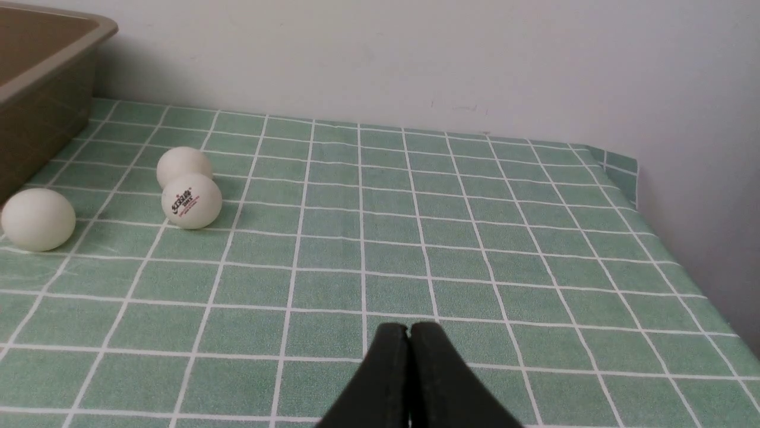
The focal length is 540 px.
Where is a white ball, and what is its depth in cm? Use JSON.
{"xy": [38, 220], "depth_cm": 32.9}
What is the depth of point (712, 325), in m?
0.38
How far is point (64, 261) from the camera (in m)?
0.34
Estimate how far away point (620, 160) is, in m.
0.60
